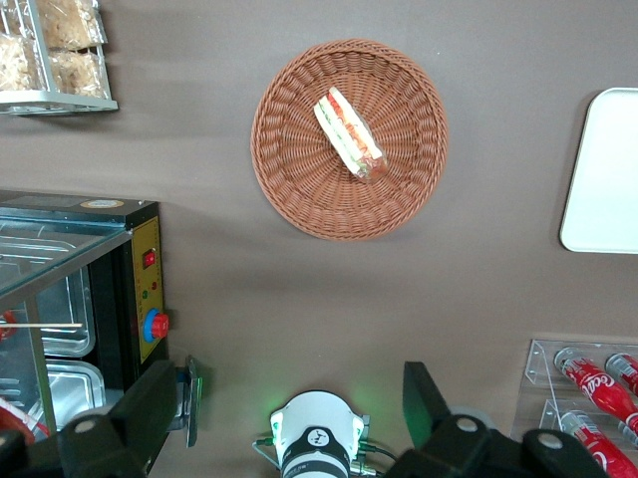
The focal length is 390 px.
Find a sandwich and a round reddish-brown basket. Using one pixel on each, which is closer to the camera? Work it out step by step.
Sandwich: at (348, 134), depth: about 53.1 cm
Round reddish-brown basket: at (289, 169), depth: about 63.1 cm
Comparison: 53.1 < 63.1
Answer: sandwich
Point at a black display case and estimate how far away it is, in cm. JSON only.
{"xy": [71, 289], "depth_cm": 59.1}
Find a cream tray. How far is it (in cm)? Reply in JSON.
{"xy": [602, 169], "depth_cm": 63.1}
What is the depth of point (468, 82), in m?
0.599
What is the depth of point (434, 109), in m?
0.557
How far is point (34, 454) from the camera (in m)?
0.101
